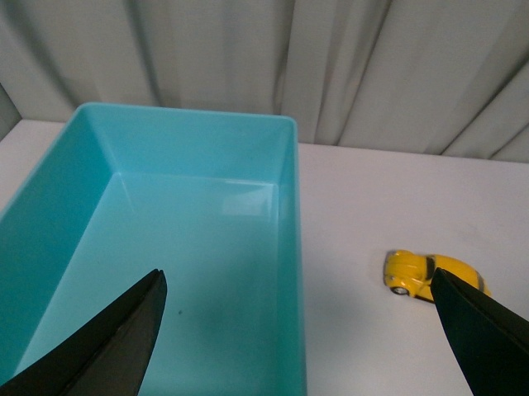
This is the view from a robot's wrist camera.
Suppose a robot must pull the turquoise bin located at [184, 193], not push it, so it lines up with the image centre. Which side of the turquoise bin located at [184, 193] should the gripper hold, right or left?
right
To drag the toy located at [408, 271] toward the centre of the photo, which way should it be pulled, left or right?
left
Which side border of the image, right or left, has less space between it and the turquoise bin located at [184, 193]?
left
